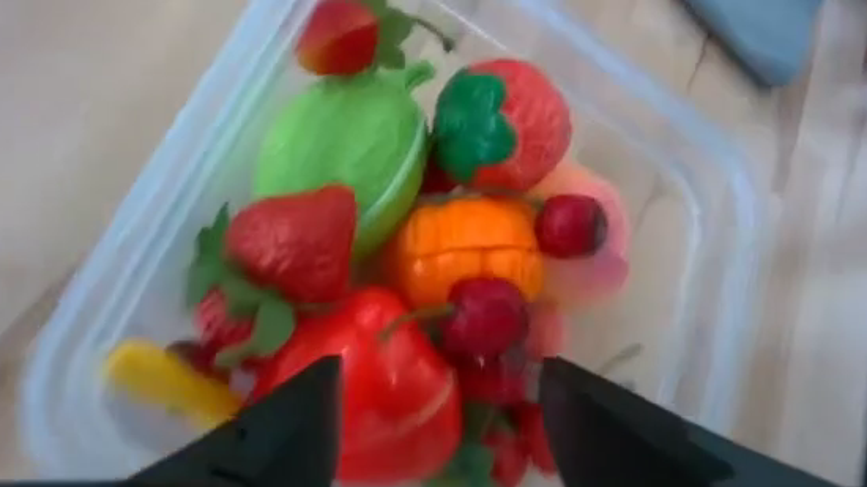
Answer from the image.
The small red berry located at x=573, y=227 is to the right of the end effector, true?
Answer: Yes.
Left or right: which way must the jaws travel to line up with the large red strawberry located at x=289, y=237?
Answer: From the hand's current position, the large red strawberry located at x=289, y=237 is to the left.
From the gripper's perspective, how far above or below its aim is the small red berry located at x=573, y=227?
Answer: To bring the jaws onto the small red berry located at x=573, y=227 vertically in the wrist view, the gripper should travel 0.8 inches up.
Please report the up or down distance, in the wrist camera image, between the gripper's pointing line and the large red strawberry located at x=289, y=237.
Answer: In the end effector frame, the vertical misalignment between the approach axis and the large red strawberry located at x=289, y=237 is 1.0 inches up.
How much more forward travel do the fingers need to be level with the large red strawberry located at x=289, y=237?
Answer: The fingertips would draw even with the large red strawberry located at x=289, y=237 after a forward move of 0.9 inches.
